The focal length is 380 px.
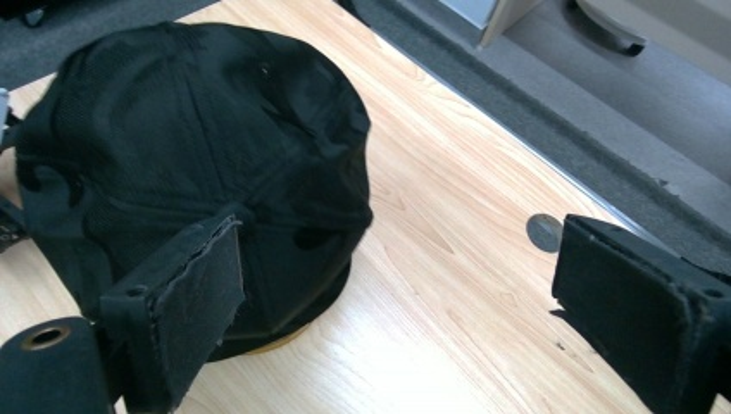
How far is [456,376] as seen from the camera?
35.0 centimetres

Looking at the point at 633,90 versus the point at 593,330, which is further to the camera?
the point at 633,90

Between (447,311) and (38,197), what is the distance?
33.1cm

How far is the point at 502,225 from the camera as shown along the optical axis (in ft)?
1.413

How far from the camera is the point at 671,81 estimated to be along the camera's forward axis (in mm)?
1540

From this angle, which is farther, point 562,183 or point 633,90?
point 633,90

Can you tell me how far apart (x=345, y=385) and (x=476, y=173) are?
0.283 metres

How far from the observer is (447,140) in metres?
0.479

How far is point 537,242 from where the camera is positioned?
0.426m

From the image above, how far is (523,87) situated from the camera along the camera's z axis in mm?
1424

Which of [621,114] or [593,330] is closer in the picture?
[593,330]

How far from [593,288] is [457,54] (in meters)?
1.548

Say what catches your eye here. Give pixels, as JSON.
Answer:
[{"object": "cap", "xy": [174, 145]}]

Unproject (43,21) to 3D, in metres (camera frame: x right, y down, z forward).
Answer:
(-1.105, -0.637, 1.285)

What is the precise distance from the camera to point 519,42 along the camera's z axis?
5.066 feet

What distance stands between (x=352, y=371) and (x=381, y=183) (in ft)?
0.670

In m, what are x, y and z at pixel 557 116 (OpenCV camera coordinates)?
(0.711, -0.332, 1.375)

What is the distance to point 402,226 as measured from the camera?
415mm
